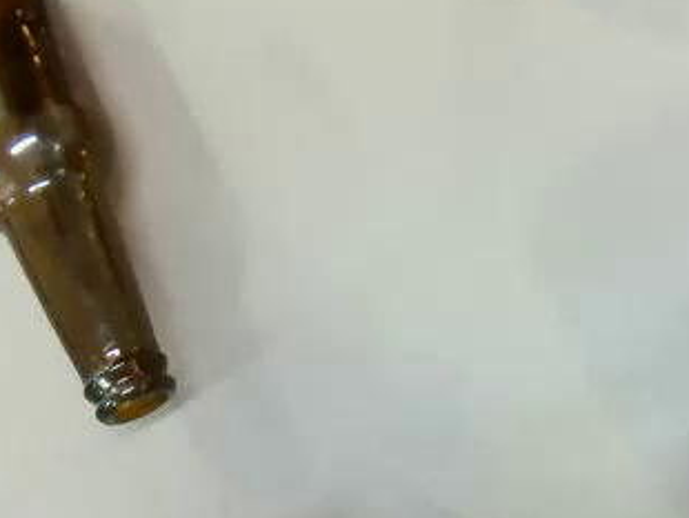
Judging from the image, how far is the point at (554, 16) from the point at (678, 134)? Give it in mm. 53
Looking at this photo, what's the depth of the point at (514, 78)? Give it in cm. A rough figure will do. 24
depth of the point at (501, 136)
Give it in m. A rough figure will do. 0.23
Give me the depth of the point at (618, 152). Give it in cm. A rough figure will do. 23
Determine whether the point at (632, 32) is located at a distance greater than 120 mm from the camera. yes
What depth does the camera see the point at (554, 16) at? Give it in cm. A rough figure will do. 24
